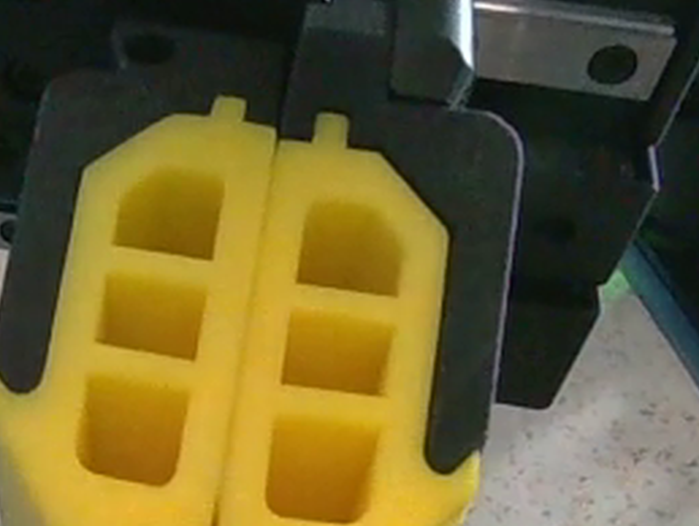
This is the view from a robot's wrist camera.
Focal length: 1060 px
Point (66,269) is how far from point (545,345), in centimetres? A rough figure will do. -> roughly 8 cm
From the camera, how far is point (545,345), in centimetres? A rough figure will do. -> roughly 16 cm
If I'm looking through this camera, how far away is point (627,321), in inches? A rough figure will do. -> roughly 16 in
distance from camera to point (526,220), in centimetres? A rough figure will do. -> roughly 15 cm
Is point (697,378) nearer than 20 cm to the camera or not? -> nope
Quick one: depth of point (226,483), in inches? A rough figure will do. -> roughly 4 in
